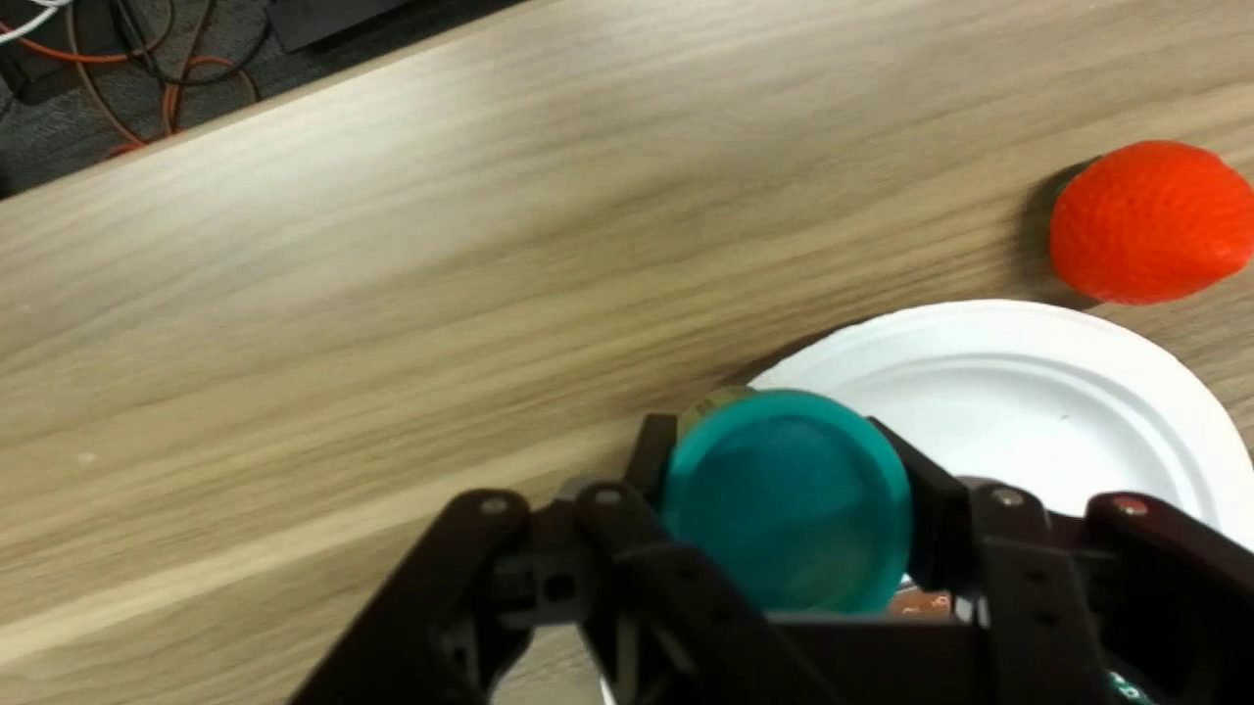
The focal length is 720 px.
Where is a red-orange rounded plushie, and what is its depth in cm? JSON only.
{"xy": [1151, 223], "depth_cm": 17.6}
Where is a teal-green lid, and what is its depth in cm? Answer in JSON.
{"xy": [789, 504], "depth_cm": 14.6}
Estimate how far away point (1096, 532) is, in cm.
12.0
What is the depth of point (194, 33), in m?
1.153
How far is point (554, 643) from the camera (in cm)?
25.0
